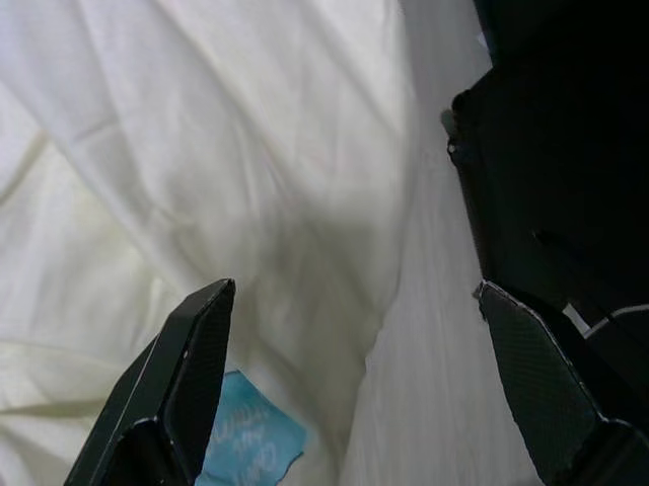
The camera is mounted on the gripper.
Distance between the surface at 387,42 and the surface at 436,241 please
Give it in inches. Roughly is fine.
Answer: 25 inches
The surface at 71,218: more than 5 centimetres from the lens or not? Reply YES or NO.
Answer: YES
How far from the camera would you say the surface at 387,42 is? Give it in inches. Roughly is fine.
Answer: 7 inches
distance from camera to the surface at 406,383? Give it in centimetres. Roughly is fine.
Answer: 70 centimetres
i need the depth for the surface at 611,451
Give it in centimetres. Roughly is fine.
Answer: 7 centimetres
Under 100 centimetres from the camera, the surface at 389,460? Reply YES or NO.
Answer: YES
